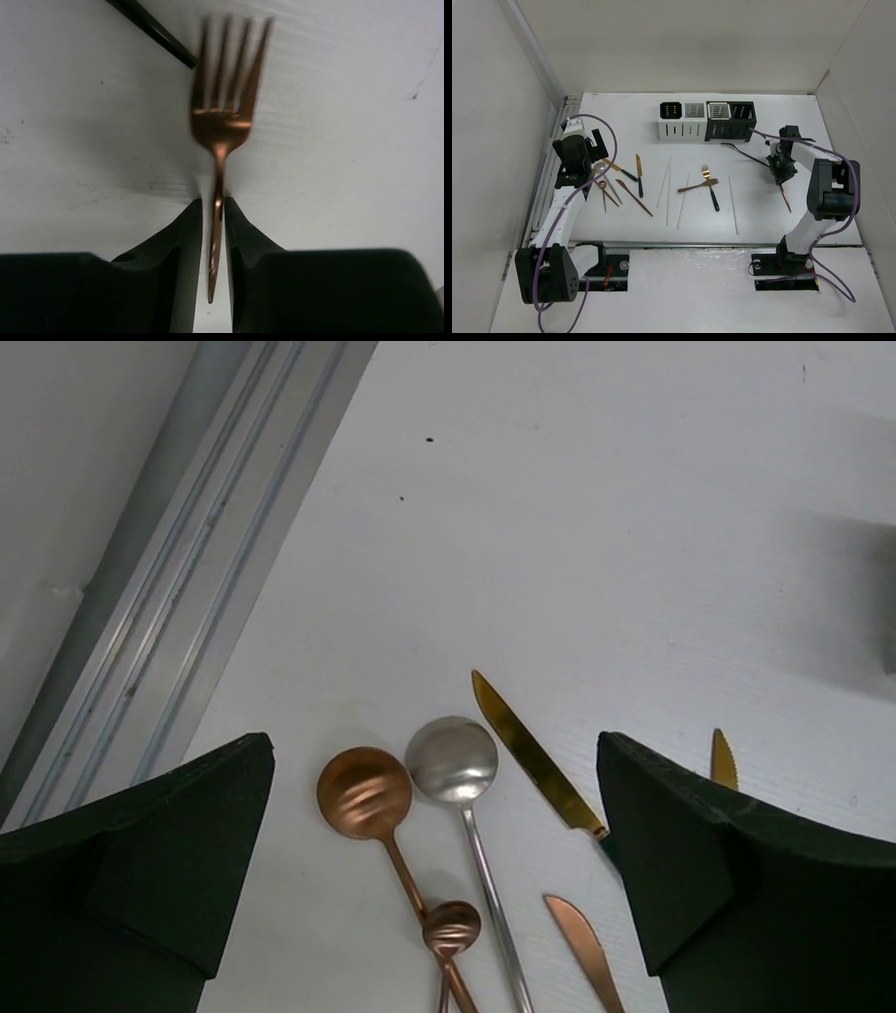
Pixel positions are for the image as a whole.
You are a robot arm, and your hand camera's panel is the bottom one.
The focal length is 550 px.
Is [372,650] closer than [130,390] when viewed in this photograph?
Yes

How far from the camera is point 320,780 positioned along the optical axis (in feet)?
0.927

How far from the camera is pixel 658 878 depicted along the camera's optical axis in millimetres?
107

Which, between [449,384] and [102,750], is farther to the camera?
[449,384]

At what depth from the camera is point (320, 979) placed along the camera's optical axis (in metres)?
0.277

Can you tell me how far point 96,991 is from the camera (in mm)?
79

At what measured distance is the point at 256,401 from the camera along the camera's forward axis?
389mm

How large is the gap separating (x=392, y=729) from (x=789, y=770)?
0.228m

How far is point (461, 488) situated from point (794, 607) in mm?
223

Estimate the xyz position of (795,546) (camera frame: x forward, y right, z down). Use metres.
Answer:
(0.351, 0.222, -0.090)

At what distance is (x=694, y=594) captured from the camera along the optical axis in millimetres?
340

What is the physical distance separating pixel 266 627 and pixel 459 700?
0.405ft

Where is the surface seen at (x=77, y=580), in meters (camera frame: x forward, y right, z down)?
(0.366, -0.252, -0.071)

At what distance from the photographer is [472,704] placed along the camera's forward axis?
0.318 meters

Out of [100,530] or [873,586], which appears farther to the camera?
[100,530]

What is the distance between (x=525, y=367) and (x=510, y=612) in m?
0.187

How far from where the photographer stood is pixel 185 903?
0.102 meters
